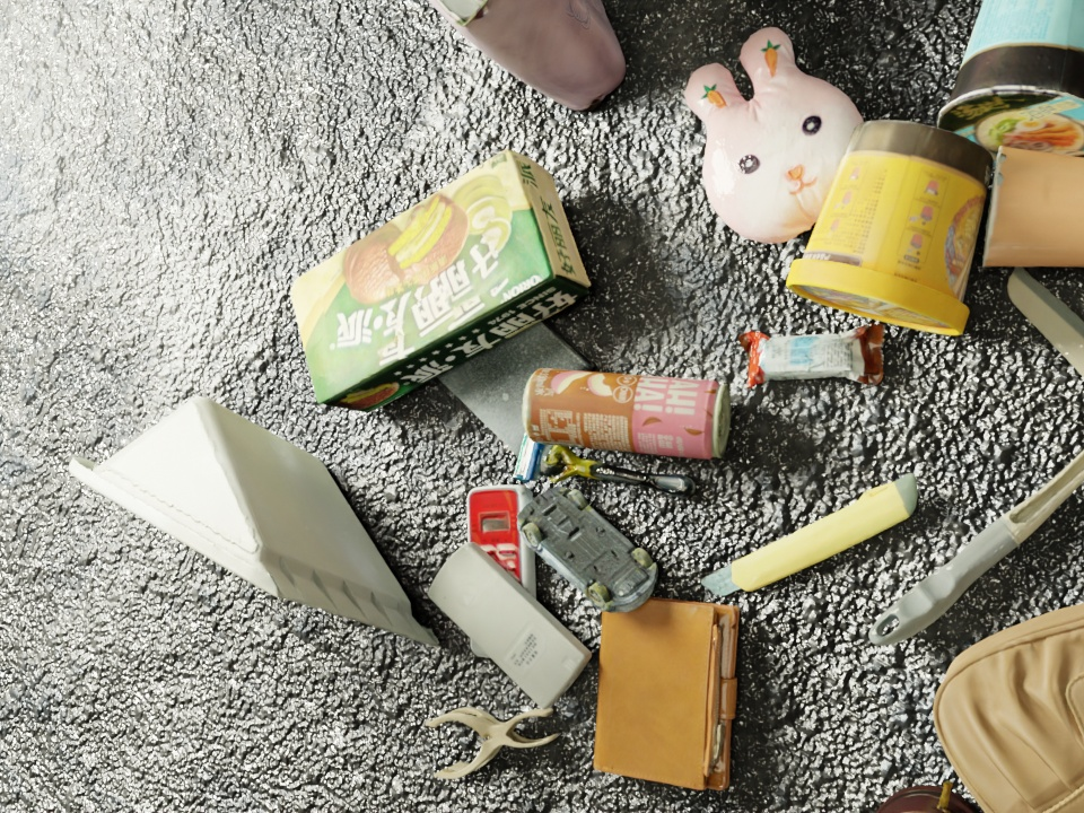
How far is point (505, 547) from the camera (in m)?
0.81
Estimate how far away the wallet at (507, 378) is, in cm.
83.6
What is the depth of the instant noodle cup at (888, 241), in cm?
68.0
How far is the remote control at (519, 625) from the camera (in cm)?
79.3
